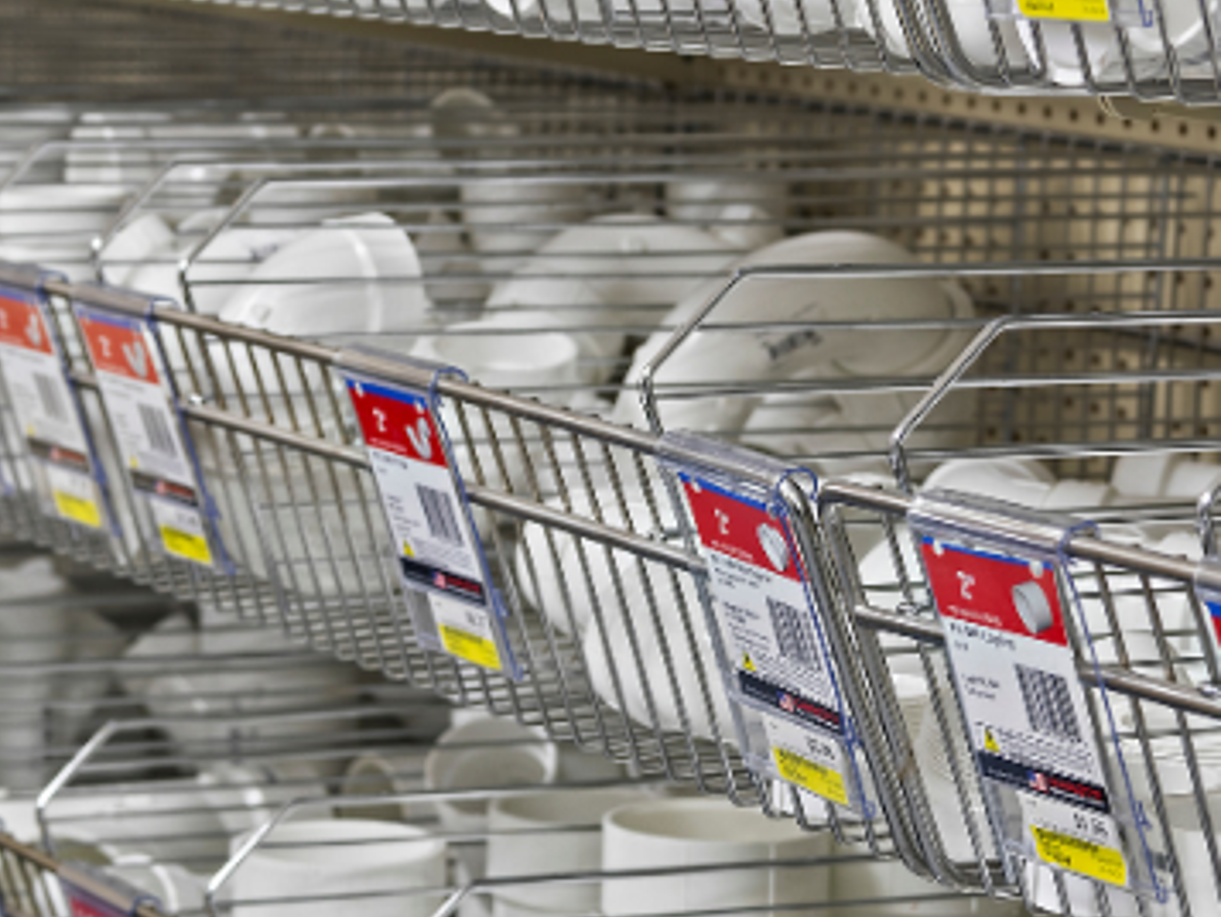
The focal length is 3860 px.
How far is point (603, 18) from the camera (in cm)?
121.9
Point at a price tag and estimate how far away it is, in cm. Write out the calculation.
Location: (1027, 706)
Edges: (945, 508), (1106, 884)
Size in the image = sqrt((1106 - 945)^2 + (884 - 508)^2) = 409 px
True size ≈ 11.0 cm
Distance = focal length * true size / size in the image = 3860 * 11.0 / 409 = 103.8 cm
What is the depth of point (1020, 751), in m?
1.047
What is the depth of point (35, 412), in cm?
146.5
